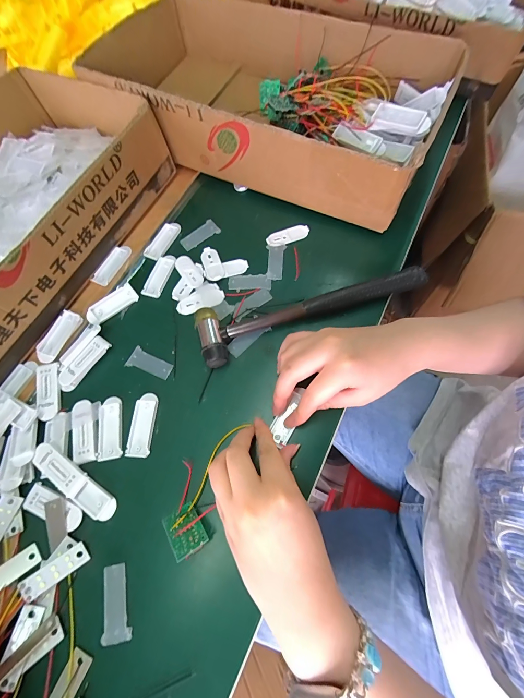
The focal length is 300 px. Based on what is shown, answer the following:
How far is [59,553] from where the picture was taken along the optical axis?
0.787ft

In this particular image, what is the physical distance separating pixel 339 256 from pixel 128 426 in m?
0.28

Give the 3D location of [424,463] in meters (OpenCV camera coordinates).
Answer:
(0.206, 0.145, 0.378)

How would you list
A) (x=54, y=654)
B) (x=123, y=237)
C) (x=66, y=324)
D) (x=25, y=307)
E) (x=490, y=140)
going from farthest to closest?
(x=490, y=140) > (x=123, y=237) > (x=66, y=324) > (x=25, y=307) > (x=54, y=654)

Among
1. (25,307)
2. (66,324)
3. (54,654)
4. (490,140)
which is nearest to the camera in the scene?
(54,654)

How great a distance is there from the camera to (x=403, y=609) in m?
0.35

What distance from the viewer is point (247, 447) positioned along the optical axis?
0.23 meters

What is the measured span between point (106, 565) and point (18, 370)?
0.21m

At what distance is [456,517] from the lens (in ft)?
1.00

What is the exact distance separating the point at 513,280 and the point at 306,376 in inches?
29.25

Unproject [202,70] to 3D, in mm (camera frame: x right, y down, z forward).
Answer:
(-96, -450, 480)

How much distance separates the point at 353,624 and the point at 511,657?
110mm

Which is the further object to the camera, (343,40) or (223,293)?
(343,40)

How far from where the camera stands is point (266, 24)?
39.4 centimetres

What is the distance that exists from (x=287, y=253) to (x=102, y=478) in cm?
29.4

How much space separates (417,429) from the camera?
410 millimetres

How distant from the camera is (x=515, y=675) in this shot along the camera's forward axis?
19.8cm

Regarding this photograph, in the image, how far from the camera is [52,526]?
9.88 inches

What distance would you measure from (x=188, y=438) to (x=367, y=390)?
0.540ft

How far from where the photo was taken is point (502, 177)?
64.3 centimetres

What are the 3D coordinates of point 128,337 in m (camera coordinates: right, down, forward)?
(-0.143, -0.012, 0.319)

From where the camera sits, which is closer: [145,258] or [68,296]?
[68,296]

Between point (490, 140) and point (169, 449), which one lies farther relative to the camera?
point (490, 140)
